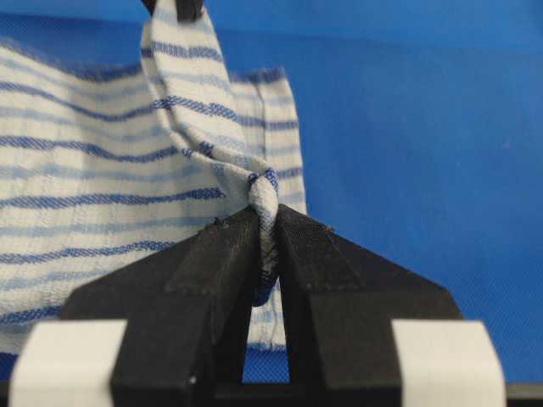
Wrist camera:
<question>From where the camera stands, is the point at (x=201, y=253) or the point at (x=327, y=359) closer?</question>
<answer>point at (x=327, y=359)</answer>
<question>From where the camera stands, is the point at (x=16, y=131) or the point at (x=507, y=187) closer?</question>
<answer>point at (x=16, y=131)</answer>
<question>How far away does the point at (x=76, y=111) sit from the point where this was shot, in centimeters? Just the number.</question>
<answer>25.2</answer>
